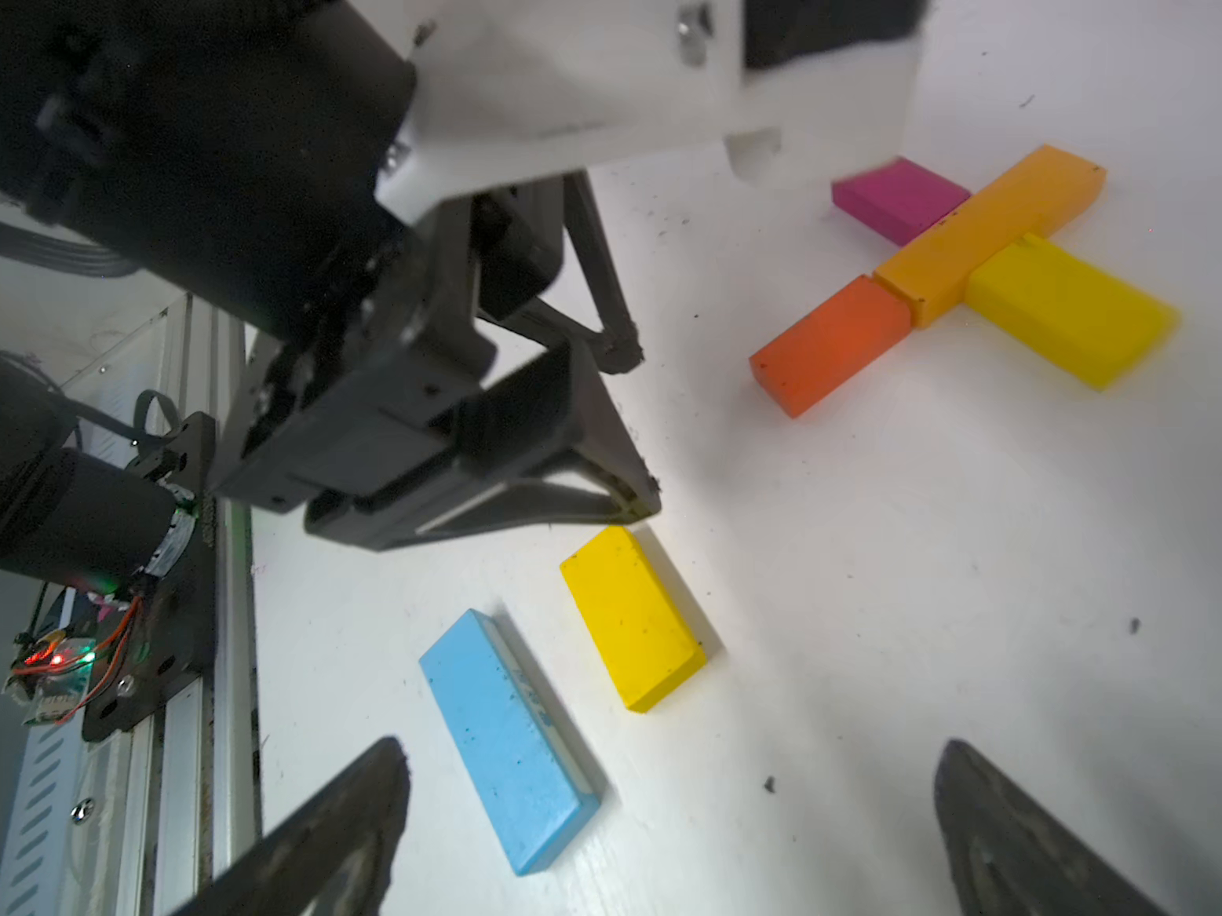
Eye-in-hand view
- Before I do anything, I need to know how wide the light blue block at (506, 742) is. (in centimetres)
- 3.3 centimetres
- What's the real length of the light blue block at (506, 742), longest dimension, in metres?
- 0.086 metres
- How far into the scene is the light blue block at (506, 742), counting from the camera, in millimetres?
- 184 millimetres
